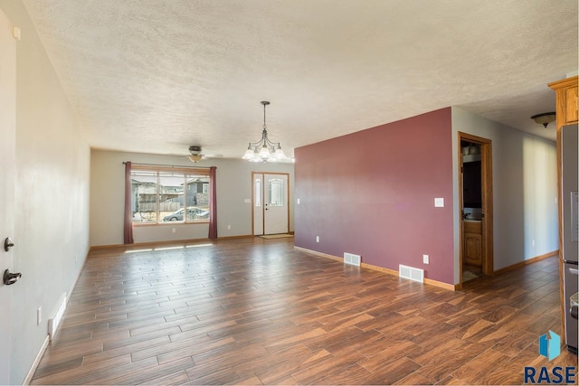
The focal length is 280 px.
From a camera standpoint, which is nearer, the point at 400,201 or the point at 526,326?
the point at 526,326

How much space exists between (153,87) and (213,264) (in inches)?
134

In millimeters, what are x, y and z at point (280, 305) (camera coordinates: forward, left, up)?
(3289, 111, -1316)

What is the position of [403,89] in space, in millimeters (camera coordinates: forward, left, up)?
(3193, -1304, 1185)

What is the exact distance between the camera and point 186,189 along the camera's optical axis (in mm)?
8406

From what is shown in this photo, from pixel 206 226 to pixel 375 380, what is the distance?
24.1 feet

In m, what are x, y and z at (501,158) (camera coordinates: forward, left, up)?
(4.66, -3.53, 0.57)

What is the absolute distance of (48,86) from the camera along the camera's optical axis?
8.00 feet

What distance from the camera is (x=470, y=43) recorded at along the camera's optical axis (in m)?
2.26

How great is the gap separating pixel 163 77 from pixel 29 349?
8.19 ft

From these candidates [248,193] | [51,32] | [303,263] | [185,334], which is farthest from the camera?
[248,193]

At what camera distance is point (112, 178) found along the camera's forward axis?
24.0 ft

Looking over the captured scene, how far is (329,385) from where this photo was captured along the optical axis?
1.88 meters

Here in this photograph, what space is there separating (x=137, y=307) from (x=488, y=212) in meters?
5.18

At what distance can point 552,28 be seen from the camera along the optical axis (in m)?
2.05

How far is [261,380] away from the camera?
6.35 feet

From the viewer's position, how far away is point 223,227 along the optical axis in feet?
28.7

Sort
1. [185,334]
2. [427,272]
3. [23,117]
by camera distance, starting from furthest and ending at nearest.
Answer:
[427,272], [185,334], [23,117]

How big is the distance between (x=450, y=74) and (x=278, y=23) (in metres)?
1.89

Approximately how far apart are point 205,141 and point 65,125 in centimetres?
295

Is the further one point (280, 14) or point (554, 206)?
point (554, 206)

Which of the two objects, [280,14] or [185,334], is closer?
[280,14]

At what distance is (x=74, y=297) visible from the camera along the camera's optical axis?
3.55 m
